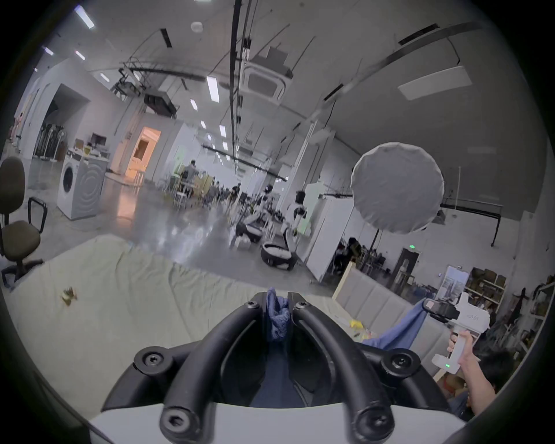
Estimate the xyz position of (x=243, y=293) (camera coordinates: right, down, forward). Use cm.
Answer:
(-22.6, 46.5, 100.7)

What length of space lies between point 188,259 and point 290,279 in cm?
174.8

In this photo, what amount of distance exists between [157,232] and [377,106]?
6.320 m

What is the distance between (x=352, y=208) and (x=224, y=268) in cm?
246.5

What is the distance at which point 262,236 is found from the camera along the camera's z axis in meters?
4.271

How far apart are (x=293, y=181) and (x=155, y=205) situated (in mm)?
4810

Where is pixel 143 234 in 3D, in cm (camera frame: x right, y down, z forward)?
(-212.4, 18.3, 202.9)

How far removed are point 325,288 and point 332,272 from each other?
1.662 m

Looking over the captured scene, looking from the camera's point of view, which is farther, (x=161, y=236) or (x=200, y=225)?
(x=200, y=225)

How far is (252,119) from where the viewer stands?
278.18 inches

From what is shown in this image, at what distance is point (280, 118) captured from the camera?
257.67 inches

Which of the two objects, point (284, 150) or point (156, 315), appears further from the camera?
point (284, 150)

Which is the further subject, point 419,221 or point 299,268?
point 299,268

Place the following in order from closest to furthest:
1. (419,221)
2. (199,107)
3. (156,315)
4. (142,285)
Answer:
(156,315) < (142,285) < (419,221) < (199,107)

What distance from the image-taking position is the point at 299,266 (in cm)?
373.0

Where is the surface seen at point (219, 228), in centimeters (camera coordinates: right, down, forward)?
(-160.2, 15.1, 431.8)

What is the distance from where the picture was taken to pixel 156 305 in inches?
21.32

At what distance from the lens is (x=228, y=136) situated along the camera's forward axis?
6.692 m

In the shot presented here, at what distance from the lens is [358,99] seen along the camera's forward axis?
3627 mm

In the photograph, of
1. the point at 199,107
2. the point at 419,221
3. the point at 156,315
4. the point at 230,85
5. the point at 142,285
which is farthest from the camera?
the point at 199,107

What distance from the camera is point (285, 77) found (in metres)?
2.187

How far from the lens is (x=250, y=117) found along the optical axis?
6.961 metres

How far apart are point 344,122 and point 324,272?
535.1cm
